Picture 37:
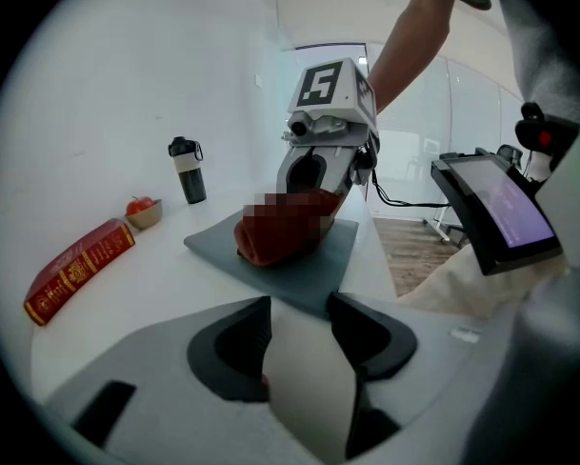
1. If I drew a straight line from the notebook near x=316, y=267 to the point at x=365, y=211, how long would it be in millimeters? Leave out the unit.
203
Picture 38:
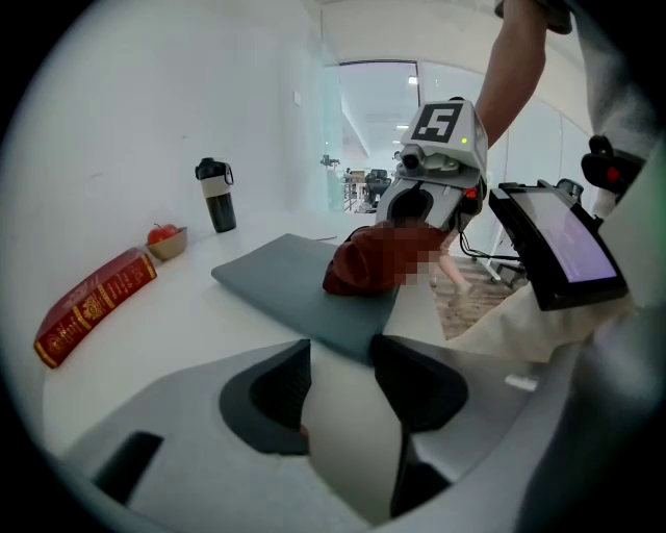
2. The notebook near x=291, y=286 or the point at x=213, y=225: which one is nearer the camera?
notebook near x=291, y=286
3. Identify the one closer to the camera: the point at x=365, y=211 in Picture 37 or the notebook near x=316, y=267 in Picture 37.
notebook near x=316, y=267 in Picture 37
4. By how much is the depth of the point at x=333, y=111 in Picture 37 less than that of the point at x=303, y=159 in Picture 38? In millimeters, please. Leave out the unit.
804
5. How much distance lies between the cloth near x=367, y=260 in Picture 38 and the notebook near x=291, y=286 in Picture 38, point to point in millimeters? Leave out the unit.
89
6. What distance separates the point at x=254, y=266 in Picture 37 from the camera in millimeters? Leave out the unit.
152
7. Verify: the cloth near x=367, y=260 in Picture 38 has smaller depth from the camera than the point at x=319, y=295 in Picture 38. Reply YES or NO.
YES
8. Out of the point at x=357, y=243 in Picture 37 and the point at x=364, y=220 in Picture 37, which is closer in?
point at x=357, y=243 in Picture 37
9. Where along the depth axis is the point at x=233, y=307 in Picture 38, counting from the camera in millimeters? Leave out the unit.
152
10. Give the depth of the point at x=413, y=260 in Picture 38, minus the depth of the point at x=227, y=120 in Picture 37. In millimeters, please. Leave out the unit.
-467
